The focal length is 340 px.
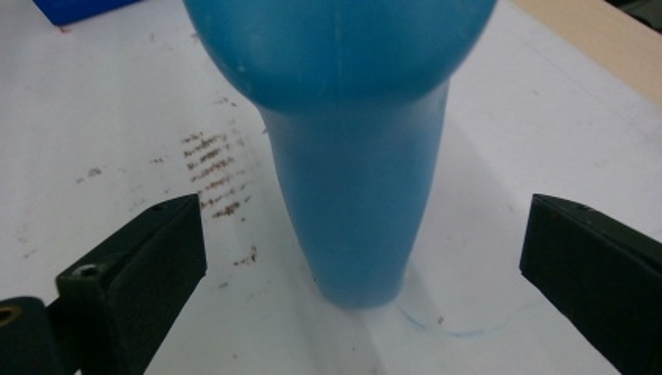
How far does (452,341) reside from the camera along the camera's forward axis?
0.506ft

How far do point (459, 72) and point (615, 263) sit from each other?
0.200 m

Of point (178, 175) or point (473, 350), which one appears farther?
point (178, 175)

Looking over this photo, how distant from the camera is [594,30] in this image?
0.874 feet

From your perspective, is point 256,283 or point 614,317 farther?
point 256,283

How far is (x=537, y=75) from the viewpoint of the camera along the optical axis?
23.1 cm

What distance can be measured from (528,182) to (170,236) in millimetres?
188

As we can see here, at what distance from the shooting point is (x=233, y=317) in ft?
0.556

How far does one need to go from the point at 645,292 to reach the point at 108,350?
0.321 feet

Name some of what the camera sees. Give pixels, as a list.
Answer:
- bottle [355, 194]

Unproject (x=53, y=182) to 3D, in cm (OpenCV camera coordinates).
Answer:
(-18.6, -0.3, 22.6)

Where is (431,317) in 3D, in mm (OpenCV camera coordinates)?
(48, 62, 160)

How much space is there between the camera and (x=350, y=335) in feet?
0.525

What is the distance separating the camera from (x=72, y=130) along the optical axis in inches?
9.78

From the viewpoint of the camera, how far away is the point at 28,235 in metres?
0.207

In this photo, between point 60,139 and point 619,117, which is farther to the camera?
point 60,139

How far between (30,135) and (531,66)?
367 millimetres

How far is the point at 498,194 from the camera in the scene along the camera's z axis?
7.43 inches
